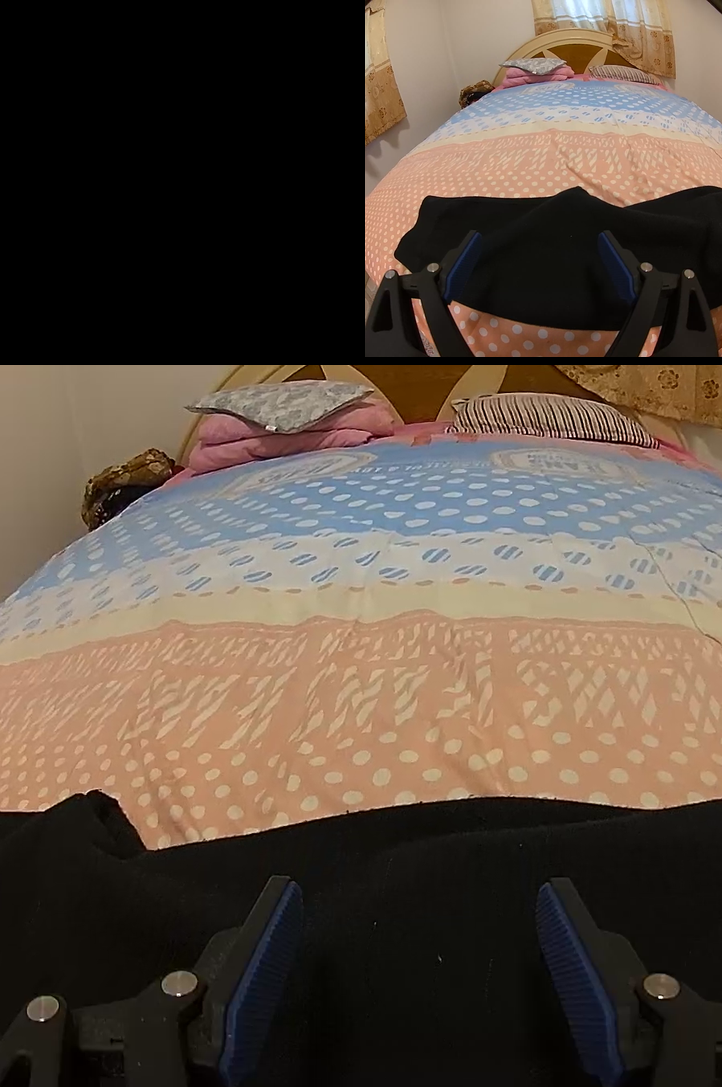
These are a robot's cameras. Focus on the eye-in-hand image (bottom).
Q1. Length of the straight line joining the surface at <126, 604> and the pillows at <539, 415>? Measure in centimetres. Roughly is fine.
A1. approx. 127cm

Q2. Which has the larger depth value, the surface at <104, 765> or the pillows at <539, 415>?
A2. the pillows at <539, 415>

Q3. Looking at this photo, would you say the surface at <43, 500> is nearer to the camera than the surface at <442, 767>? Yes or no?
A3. no

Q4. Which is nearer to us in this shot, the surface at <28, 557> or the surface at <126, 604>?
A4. the surface at <126, 604>

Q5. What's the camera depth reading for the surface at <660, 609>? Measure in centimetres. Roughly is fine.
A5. approx. 36cm

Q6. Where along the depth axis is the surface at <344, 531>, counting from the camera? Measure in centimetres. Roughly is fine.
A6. approx. 57cm

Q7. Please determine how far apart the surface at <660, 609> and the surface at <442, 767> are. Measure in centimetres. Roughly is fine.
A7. approx. 28cm

